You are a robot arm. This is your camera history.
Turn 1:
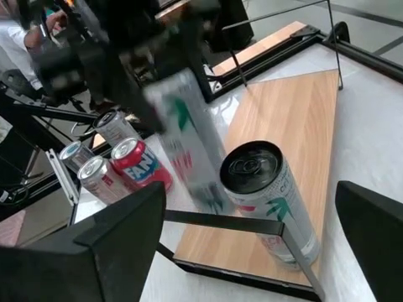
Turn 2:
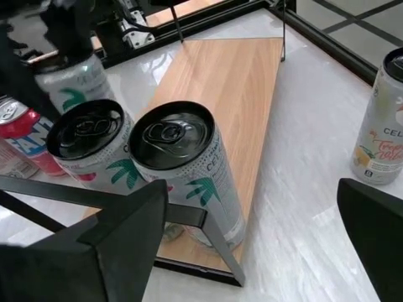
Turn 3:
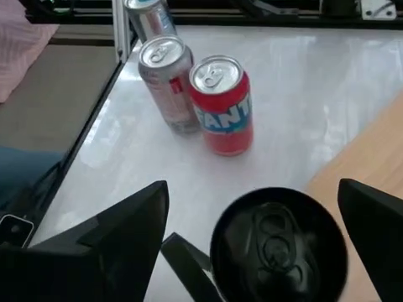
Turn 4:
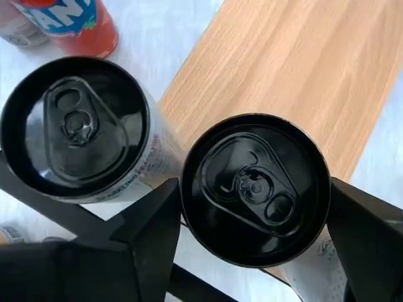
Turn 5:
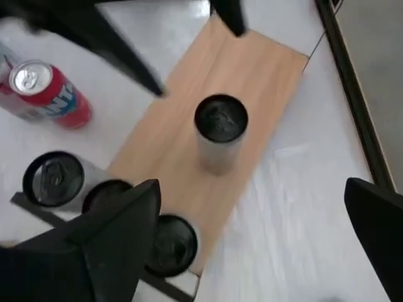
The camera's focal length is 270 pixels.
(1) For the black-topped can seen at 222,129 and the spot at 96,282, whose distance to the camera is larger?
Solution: the black-topped can seen at 222,129
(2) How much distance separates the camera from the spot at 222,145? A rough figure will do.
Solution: 278 millimetres
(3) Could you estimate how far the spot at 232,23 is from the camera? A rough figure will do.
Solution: 189 millimetres
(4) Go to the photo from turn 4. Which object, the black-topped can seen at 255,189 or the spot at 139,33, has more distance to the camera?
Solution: the spot at 139,33
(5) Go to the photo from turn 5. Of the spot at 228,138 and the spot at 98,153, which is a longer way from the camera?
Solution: the spot at 98,153
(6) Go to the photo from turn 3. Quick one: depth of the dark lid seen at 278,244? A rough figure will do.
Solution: 110 millimetres
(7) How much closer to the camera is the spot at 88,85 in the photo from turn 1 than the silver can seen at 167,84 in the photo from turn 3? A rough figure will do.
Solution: 64 millimetres
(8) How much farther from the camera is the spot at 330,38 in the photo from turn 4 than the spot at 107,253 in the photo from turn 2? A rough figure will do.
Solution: 197 millimetres
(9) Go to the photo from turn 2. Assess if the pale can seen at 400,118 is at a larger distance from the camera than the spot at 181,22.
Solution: no
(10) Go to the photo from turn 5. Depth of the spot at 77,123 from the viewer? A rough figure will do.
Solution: 467 millimetres
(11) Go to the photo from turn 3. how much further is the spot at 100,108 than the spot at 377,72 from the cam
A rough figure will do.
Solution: 77 millimetres
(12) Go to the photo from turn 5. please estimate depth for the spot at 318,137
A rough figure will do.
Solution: 471 millimetres
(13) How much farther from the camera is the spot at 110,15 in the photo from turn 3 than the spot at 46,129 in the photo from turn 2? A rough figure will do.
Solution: 175 millimetres
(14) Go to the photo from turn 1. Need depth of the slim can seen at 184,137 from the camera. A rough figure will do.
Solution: 244 millimetres
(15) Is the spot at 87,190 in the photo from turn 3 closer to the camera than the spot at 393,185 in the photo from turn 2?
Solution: no
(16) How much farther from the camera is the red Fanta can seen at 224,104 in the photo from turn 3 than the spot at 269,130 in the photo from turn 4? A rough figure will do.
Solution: 167 millimetres
